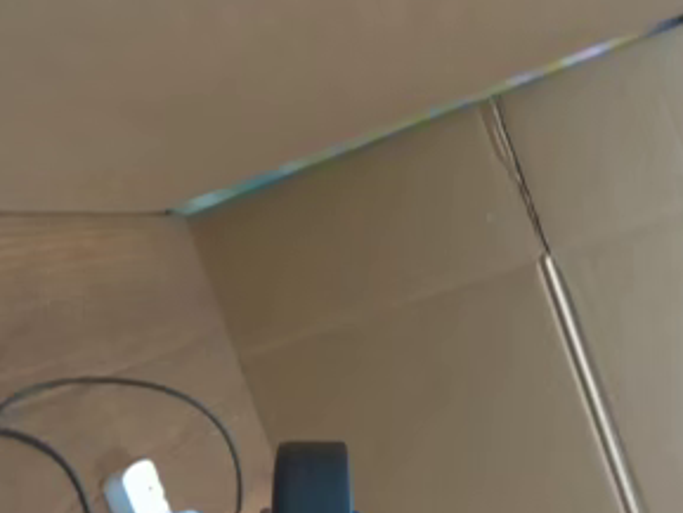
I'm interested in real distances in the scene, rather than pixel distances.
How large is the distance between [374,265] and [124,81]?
57.9cm

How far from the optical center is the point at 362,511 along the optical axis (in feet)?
3.421

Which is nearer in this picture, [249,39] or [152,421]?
[249,39]

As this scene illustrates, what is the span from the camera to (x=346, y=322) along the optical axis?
103.7 cm

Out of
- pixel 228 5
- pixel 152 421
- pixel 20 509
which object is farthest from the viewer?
pixel 152 421

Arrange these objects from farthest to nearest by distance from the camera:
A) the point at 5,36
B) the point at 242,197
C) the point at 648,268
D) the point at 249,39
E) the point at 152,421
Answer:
the point at 242,197 → the point at 648,268 → the point at 152,421 → the point at 249,39 → the point at 5,36

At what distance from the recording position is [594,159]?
0.959 metres

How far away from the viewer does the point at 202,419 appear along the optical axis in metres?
0.904

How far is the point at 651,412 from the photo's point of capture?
0.959m

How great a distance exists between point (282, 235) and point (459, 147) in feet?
0.858

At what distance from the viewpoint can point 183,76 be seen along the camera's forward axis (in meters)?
0.519

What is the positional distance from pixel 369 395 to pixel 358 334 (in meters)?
0.085

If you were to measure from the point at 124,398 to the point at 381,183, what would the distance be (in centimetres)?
44.0

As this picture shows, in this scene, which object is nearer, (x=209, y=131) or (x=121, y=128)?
(x=121, y=128)

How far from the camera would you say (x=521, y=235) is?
0.983 m

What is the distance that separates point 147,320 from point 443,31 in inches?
17.82

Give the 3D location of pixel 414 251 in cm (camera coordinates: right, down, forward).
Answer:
(9.4, -0.5, 101.2)

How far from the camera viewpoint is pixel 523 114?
3.195 feet

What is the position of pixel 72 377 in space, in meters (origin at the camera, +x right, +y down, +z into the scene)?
(-0.248, 0.111, 0.693)

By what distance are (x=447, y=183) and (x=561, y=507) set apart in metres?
0.443

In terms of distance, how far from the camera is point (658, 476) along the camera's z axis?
96.0 centimetres

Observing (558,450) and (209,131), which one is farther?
(558,450)

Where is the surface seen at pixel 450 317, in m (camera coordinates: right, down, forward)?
(0.141, 0.081, 1.007)
